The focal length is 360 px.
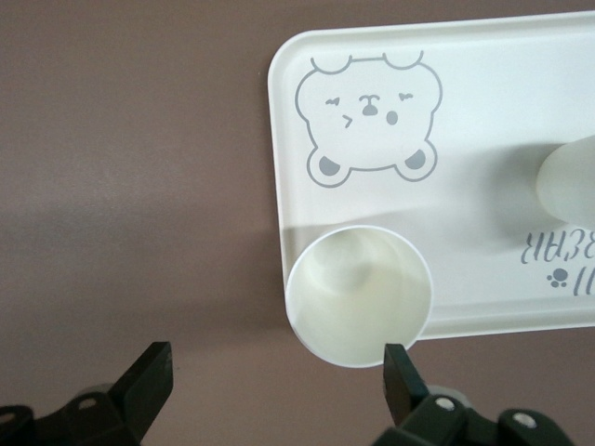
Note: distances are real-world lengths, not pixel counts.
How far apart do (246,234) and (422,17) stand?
196 millimetres

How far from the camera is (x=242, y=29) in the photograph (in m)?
0.247

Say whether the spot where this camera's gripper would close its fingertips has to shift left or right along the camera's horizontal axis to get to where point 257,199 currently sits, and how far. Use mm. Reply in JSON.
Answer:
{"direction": "left", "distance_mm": 21}

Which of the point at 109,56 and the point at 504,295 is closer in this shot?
the point at 109,56

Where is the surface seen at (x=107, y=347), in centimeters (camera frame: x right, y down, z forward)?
(-14.9, 9.3, 27.6)

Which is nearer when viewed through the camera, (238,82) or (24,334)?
(238,82)

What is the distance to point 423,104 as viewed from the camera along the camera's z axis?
253 millimetres

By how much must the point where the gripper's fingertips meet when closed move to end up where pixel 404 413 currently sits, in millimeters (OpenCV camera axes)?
(44, -1, -47)

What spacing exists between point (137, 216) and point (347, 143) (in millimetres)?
161

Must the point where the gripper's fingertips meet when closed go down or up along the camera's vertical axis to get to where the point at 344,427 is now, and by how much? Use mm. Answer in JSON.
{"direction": "down", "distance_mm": 98}

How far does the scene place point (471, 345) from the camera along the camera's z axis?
277 millimetres

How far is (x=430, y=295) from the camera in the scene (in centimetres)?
19.2

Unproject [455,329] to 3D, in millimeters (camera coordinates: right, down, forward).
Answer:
(116, 77, 269)

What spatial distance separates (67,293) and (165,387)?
0.580 feet

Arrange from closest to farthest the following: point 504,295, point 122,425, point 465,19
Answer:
1. point 122,425
2. point 465,19
3. point 504,295

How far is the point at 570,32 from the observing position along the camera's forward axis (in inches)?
9.69

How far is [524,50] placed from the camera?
24.9 centimetres

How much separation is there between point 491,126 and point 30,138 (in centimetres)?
33.0

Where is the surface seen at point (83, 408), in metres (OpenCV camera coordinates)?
(-0.062, 0.052, 0.102)

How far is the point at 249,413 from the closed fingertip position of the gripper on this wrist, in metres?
0.149

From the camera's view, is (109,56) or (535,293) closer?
(109,56)

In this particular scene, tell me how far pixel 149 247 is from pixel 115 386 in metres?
0.163

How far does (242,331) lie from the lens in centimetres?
27.5

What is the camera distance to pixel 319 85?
9.84 inches

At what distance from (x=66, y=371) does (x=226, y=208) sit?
180mm

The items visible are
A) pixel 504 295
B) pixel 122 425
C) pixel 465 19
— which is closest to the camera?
pixel 122 425

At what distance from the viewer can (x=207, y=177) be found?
0.853 feet
